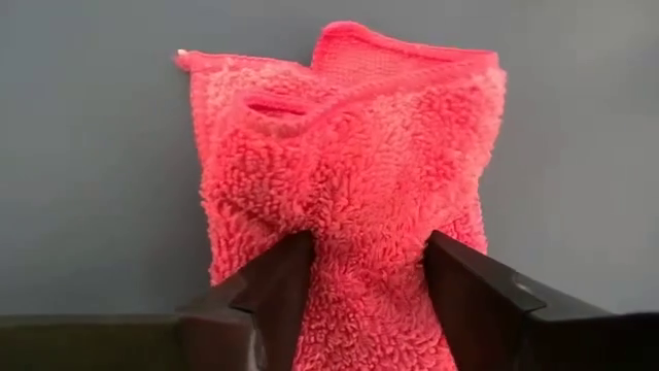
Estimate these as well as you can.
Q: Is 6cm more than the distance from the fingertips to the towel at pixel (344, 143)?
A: yes
